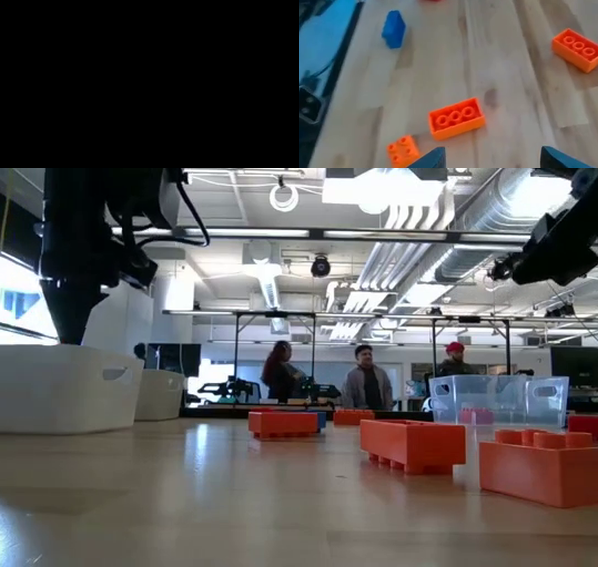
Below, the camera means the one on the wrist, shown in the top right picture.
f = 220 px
Q: Is the orange block at <457, 118> inside 8.5cm of the manipulator's finger tips?
(1) No
(2) Yes
A: 1
